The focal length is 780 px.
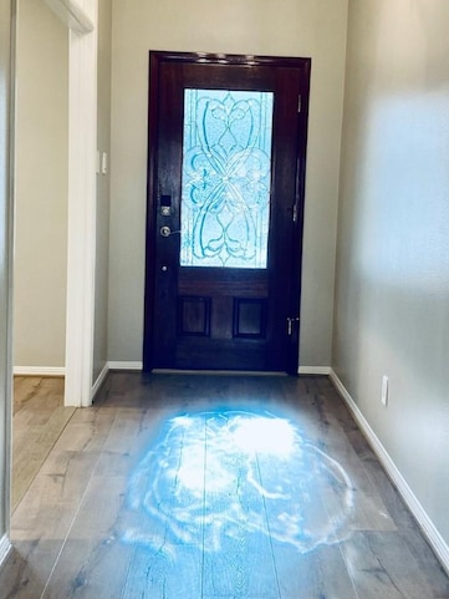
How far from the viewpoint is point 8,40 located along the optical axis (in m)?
2.38

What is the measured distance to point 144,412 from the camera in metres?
4.15

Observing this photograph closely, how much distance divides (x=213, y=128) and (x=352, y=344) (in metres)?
1.65

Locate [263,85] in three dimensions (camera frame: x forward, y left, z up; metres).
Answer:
(4.93, -0.25, 1.36)

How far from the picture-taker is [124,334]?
5.12 meters

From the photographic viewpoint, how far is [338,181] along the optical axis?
16.5 ft

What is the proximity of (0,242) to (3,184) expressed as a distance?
174mm

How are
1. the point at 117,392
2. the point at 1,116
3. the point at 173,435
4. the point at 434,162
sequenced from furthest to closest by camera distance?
the point at 117,392 → the point at 173,435 → the point at 434,162 → the point at 1,116

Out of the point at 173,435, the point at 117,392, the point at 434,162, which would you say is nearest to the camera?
the point at 434,162

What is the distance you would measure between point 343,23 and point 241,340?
214 cm

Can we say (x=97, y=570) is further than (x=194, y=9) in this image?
No

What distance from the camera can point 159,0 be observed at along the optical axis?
4877 mm

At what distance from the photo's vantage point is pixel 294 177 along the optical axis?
5.01m

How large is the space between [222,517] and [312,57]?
3.22m

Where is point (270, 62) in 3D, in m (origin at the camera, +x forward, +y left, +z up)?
(4.92, -0.29, 1.50)

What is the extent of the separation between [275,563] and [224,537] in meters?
0.24

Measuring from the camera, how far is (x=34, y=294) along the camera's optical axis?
495 centimetres

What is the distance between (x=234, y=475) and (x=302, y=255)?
2158mm

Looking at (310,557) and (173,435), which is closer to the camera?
(310,557)

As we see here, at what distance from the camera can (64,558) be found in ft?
8.14

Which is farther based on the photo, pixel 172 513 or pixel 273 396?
pixel 273 396

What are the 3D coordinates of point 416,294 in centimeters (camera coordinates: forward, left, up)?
(302, -75, 2)

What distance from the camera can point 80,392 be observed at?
4.27 meters
